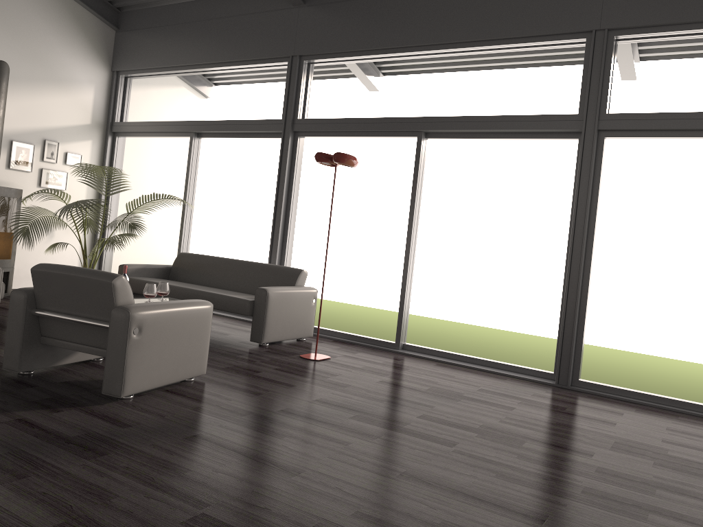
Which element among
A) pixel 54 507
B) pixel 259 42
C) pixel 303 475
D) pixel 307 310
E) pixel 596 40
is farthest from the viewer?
pixel 259 42

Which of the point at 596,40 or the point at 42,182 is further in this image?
the point at 42,182

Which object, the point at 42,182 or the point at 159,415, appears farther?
the point at 42,182

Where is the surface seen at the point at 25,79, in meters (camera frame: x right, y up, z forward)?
(-4.05, 1.99, 7.54)

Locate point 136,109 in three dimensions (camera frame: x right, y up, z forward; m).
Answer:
(-3.17, 1.93, 8.97)

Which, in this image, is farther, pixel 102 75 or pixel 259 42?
pixel 102 75

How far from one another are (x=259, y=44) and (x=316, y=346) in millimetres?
3798

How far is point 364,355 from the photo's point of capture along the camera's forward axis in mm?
5702

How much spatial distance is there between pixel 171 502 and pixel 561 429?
2.58 metres

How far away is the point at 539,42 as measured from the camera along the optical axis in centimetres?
551

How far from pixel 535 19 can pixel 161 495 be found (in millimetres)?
4934

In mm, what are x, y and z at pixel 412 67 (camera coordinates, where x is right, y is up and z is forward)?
(812, 2305, 8133)

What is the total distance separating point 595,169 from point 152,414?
4.02 metres

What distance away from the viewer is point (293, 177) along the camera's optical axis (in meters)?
6.89

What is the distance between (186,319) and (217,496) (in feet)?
5.49

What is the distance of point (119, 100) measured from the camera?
8.54 metres

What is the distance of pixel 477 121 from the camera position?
18.9 ft

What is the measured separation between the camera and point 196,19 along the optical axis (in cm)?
773

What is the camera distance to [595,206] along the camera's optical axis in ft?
17.1

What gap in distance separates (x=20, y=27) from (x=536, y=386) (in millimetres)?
7176

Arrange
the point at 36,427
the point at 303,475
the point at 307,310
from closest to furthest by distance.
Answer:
the point at 303,475, the point at 36,427, the point at 307,310

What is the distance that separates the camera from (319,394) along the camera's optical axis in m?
4.08

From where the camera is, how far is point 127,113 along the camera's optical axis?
867 cm
